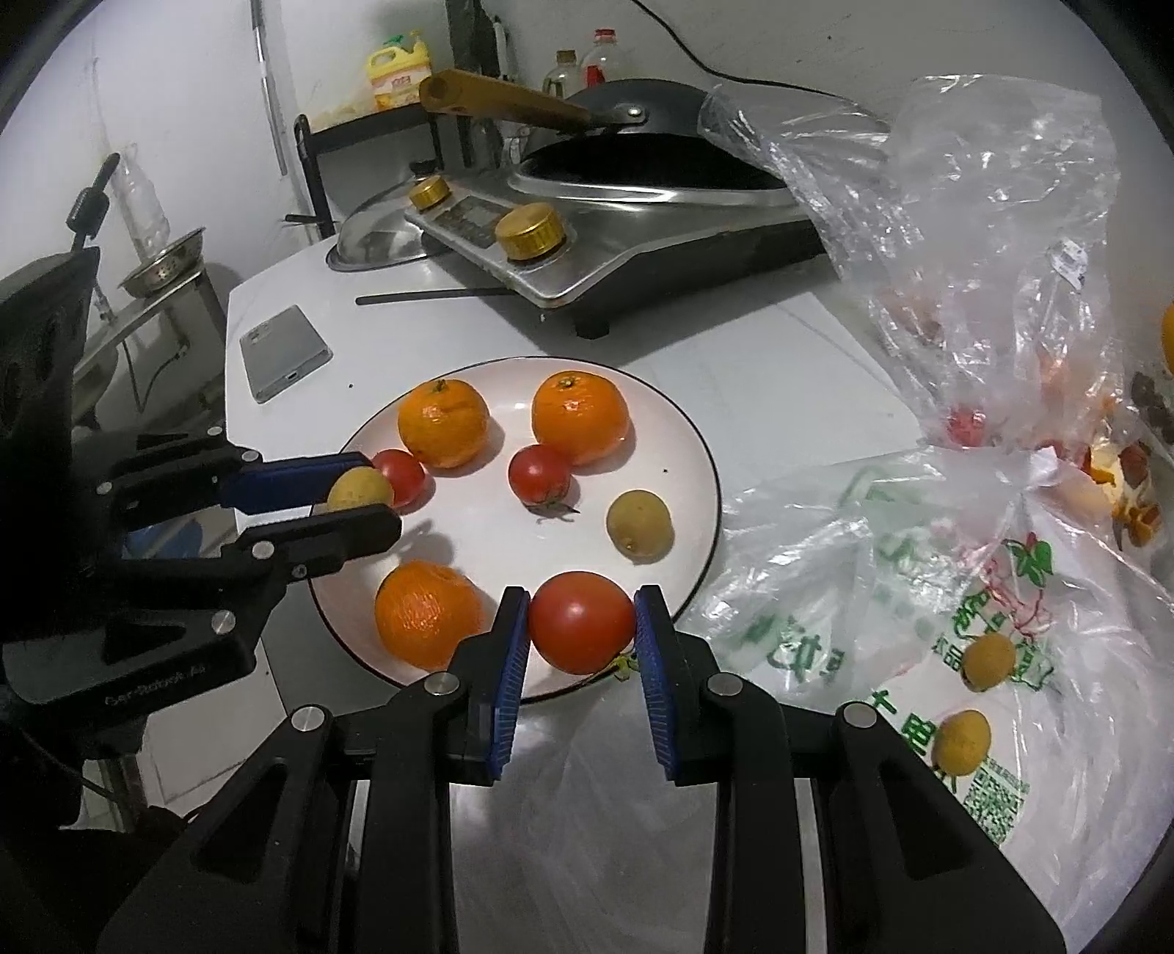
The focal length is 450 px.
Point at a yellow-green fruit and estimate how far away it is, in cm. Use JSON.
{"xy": [639, 522], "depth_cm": 16.7}
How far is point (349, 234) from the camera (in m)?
0.488
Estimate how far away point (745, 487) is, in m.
0.211
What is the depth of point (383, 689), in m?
0.155
